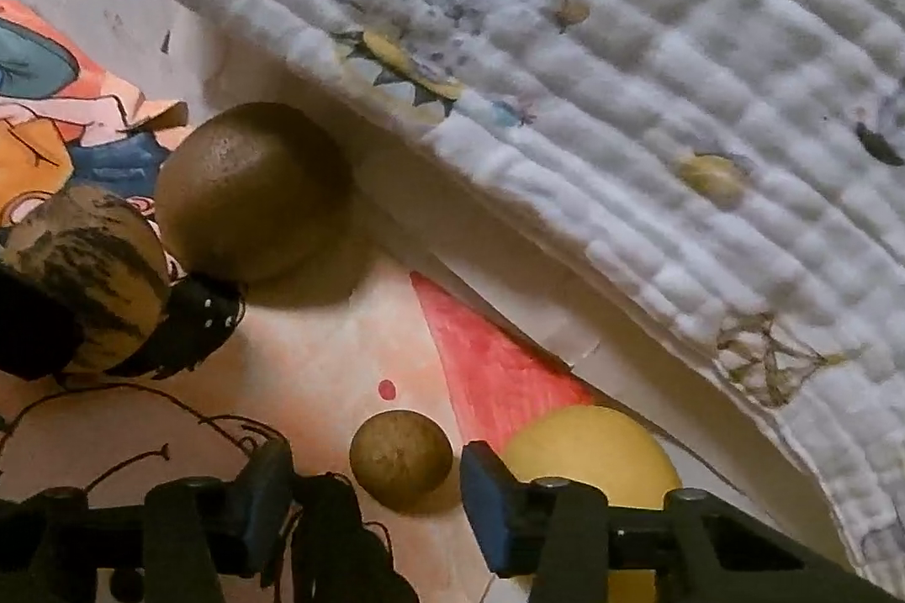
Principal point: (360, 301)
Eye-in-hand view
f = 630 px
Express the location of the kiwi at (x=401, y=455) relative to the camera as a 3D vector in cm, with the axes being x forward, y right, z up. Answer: (16.9, 0.6, -4.1)
